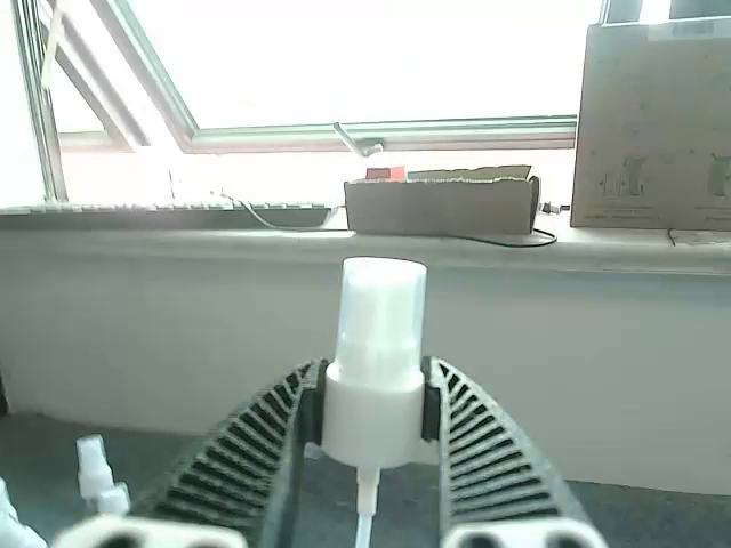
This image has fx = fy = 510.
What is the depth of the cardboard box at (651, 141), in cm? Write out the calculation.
Real size ≈ 18.0 cm
Edges: (651, 25), (651, 227)
Size in pixels = 227 − 25 = 202 px
Depth = focal length × real size ÷ size in pixels = 510 × 18.0 ÷ 202 = 45.4 cm
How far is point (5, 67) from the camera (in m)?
0.741
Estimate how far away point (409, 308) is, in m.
0.117
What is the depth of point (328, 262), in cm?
51.8
